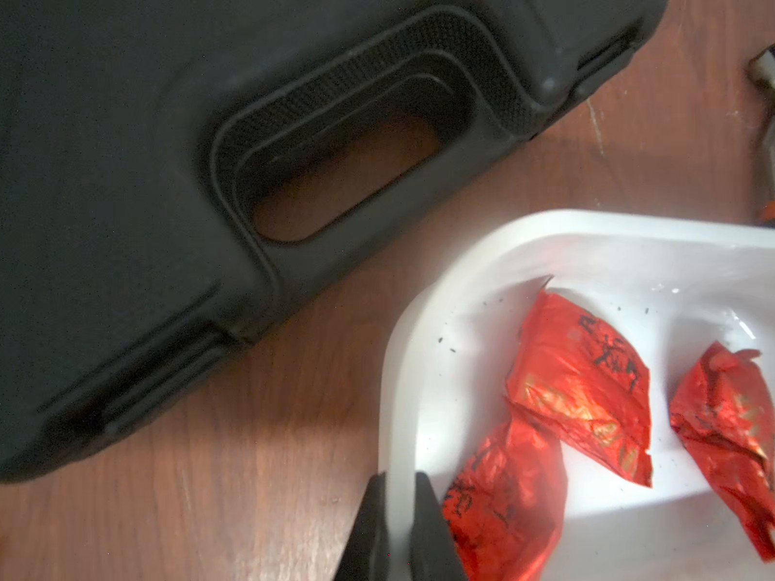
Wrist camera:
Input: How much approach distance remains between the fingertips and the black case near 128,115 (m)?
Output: 0.018
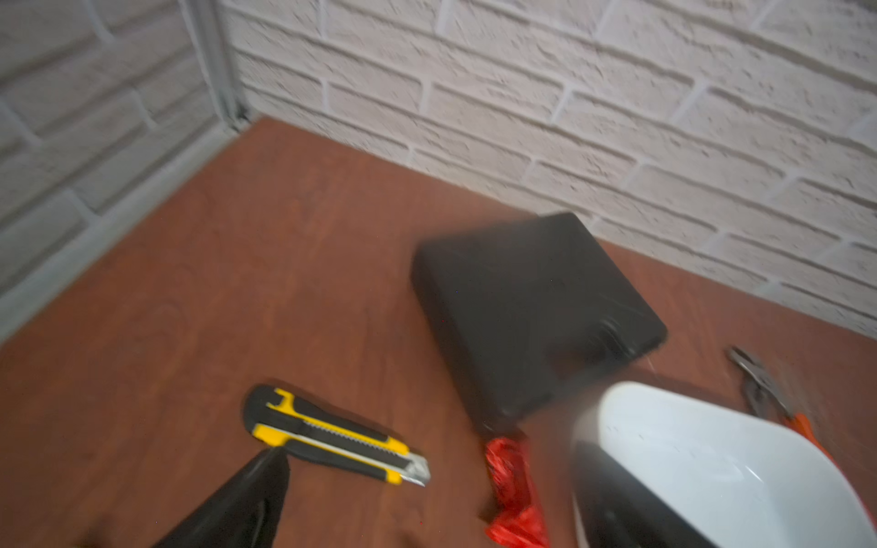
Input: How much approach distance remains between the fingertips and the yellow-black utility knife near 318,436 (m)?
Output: 0.110
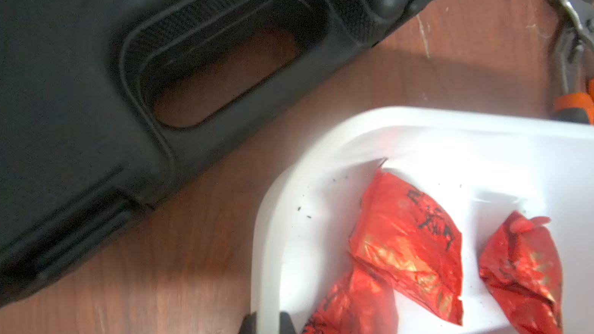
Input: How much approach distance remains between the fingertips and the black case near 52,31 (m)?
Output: 0.016
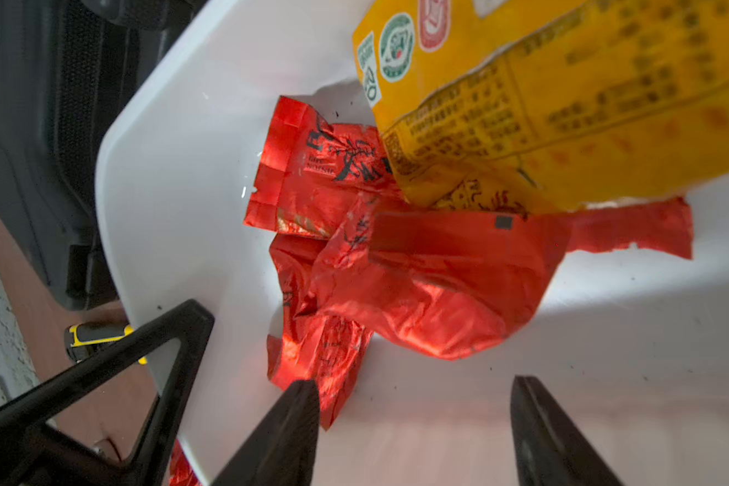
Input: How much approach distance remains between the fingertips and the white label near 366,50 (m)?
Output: 0.048
